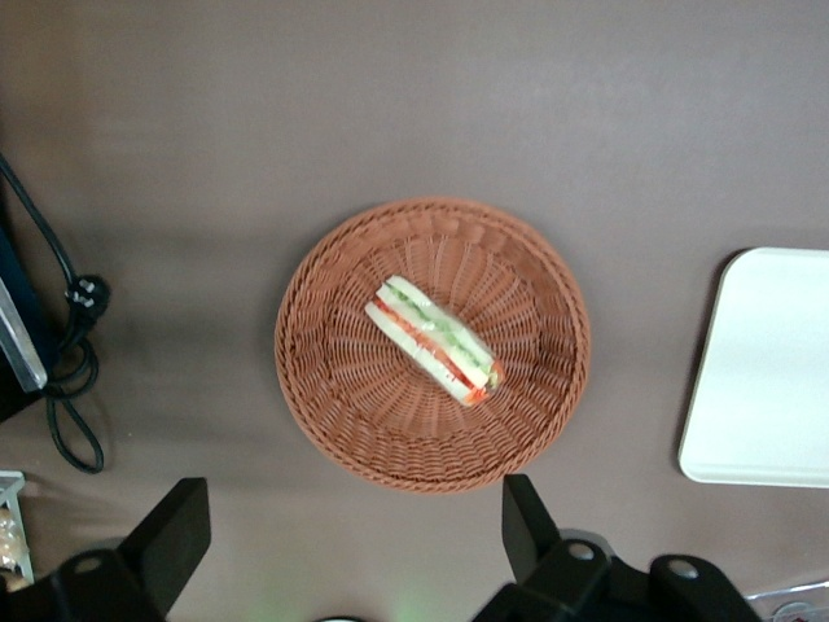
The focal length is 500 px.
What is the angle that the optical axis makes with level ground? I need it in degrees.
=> 74
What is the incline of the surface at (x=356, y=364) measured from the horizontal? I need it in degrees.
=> 2
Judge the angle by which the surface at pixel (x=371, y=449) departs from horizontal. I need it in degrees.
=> 60
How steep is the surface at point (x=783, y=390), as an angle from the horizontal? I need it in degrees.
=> 1
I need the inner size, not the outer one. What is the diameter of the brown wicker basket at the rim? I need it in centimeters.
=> 27.3
